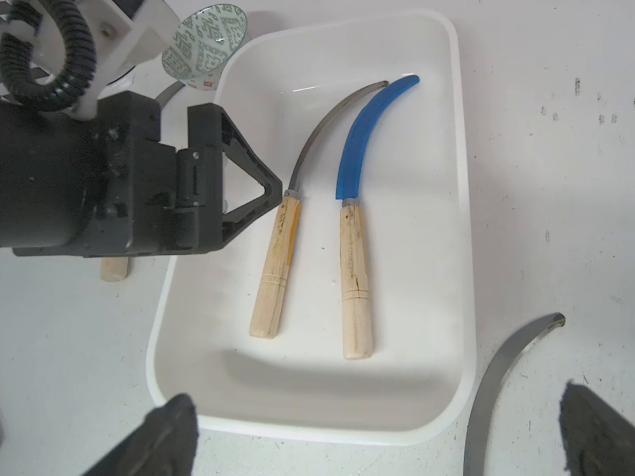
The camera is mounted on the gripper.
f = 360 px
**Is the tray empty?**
No, there are two wooden-handled tools in it.

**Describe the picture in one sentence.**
A black robot gripper hovers over a white tray holding two curved-blade tools with wooden handles, one blade covered in blue, with another curved blade lying on the table nearby.

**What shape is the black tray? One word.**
White

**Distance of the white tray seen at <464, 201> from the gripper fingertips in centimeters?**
20.1 cm.

